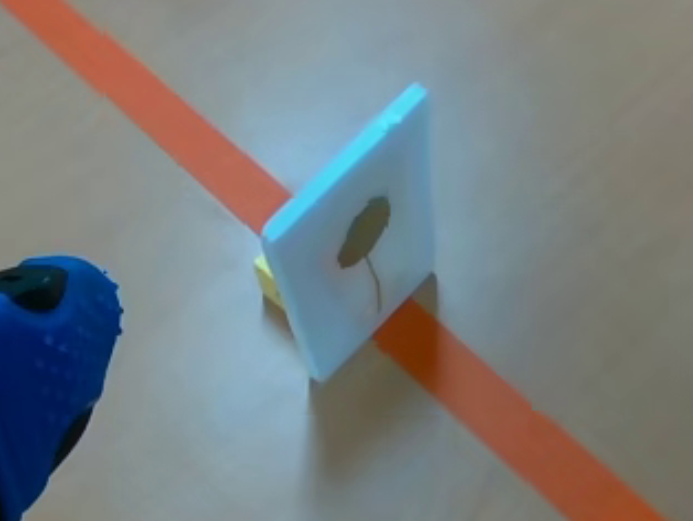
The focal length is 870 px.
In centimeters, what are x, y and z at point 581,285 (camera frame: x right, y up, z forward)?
(7.6, -0.8, 27.8)

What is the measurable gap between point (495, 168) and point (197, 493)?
14.7 centimetres

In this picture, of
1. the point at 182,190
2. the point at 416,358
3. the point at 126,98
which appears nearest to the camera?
the point at 416,358

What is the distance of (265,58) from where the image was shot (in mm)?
334

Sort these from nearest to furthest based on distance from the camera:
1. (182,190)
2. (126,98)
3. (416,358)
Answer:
(416,358), (182,190), (126,98)

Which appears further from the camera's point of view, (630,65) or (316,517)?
(630,65)

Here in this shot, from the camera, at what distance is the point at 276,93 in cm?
32.5

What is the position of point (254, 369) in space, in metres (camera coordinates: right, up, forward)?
(-0.028, -0.034, 0.270)

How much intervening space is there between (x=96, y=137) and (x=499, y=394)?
0.17m

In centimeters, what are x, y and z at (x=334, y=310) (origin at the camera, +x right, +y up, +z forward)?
(-0.3, -1.4, 24.4)

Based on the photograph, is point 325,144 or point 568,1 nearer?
point 325,144

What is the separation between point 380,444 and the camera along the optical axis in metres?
0.26

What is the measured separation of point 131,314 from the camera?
0.924 ft

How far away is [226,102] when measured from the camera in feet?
1.06

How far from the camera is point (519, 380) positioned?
263 mm

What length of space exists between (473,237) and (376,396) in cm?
6.5

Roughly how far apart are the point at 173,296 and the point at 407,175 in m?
0.10

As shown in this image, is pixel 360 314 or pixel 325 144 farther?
pixel 325 144

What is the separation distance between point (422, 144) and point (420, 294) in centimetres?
6.6

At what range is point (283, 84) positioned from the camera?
0.33 m

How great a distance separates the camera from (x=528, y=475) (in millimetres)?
248

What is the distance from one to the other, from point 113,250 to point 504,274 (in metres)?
0.13

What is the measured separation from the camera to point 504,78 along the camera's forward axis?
12.75 inches
